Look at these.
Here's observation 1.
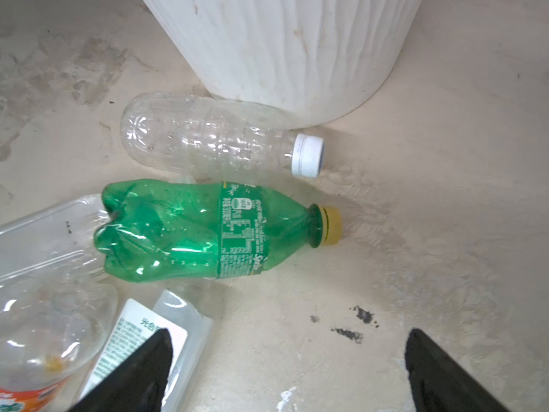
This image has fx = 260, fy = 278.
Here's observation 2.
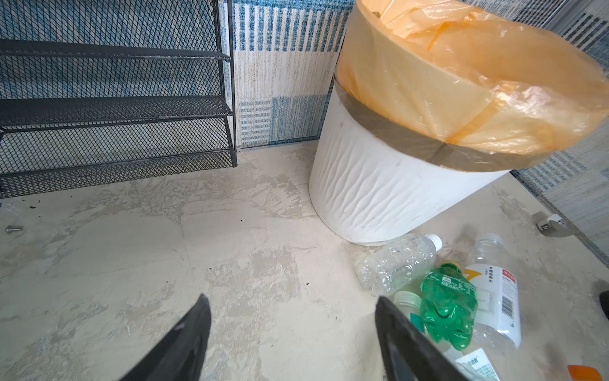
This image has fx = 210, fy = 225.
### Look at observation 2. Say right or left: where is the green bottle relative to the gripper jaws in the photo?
Right.

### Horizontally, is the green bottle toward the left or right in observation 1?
Left.

